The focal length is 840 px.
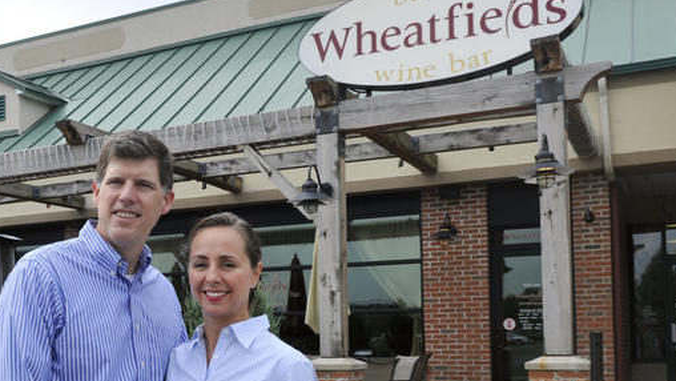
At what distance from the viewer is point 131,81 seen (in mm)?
16169

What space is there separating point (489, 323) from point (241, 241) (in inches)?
365

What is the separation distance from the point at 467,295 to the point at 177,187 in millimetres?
5058

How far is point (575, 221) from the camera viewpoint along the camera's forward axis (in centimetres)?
1080

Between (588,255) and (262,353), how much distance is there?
9.20 metres

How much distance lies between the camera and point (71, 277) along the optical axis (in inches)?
87.5

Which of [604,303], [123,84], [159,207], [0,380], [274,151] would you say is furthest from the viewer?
[123,84]

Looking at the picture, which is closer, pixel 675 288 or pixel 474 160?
pixel 474 160

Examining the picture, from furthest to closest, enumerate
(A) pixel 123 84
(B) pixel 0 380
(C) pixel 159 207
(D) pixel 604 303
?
1. (A) pixel 123 84
2. (D) pixel 604 303
3. (C) pixel 159 207
4. (B) pixel 0 380

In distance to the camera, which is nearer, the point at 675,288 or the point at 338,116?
the point at 338,116

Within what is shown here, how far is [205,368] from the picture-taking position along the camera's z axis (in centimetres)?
225

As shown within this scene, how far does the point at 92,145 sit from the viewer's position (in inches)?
397

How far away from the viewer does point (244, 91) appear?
538 inches

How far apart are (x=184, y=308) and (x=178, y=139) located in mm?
2560

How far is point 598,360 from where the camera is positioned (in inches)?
241

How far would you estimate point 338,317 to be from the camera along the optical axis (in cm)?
806

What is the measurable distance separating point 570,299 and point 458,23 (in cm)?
292

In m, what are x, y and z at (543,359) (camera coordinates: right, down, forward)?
(1.74, 1.43, 7.15)

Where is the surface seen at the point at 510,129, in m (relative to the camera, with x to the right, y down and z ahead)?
(1.94, -0.68, 9.56)

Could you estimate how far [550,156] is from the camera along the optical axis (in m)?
7.09

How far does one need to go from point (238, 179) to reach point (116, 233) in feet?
34.3

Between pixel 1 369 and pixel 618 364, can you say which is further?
pixel 618 364

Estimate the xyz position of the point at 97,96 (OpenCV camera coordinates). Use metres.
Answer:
(-4.63, -1.81, 15.96)
